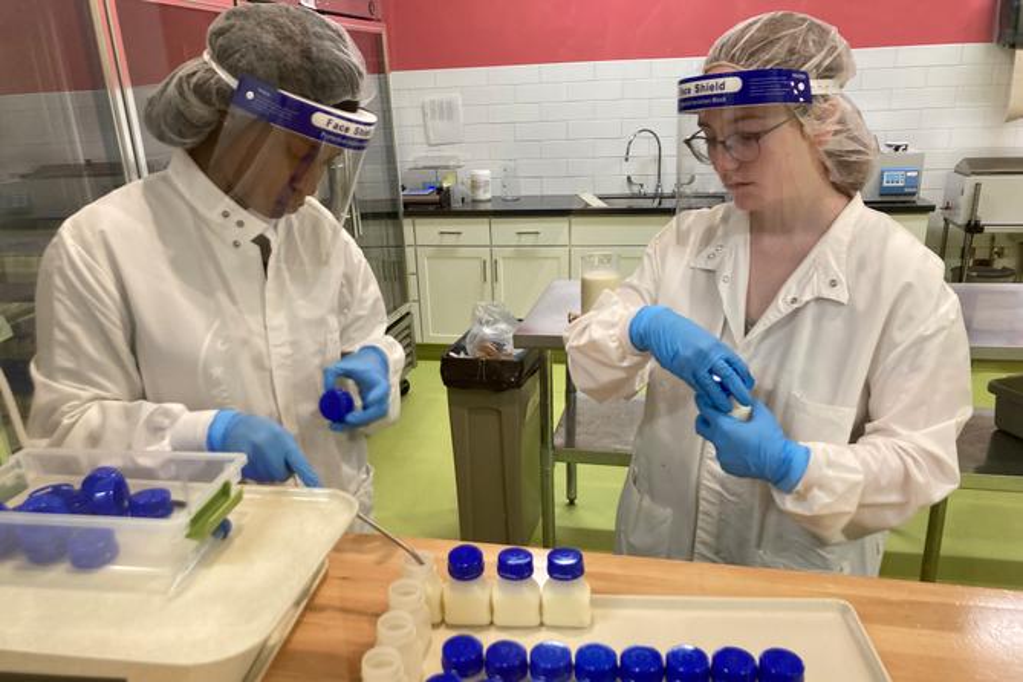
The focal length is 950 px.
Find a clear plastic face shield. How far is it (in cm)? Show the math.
Location: (285, 147)
Opposite edges: (217, 141), (361, 155)
Size in the image = √((361 − 217)² + (155 − 141)²) = 145 px
True size ≈ 20.2 cm
Distance from the camera = focal length × true size / size in the image = 950 × 20.2 / 145 = 132.3 cm
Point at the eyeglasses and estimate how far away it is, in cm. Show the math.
Location: (730, 144)
Opposite edges: (690, 150), (794, 118)
Size in the image = √((794 − 690)² + (150 − 118)²) = 109 px
True size ≈ 16.1 cm
Distance from the camera = focal length × true size / size in the image = 950 × 16.1 / 109 = 140.3 cm
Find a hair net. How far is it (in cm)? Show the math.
Location: (817, 63)
Opposite edges: (757, 17), (870, 172)
Size in the image = √((870 − 757)² + (172 − 17)²) = 192 px
True size ≈ 28.4 cm
Distance from the camera = focal length × true size / size in the image = 950 × 28.4 / 192 = 140.5 cm
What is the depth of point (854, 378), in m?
1.41
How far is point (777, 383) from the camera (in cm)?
147.9
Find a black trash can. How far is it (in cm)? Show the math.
Location: (494, 442)
Opposite edges: (464, 337), (502, 543)
Size in the image = √((502 − 464)² + (543 − 337)²) = 209 px
True size ≈ 55.3 cm
Distance from the camera = focal length × true size / size in the image = 950 × 55.3 / 209 = 251.4 cm
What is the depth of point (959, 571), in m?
2.54
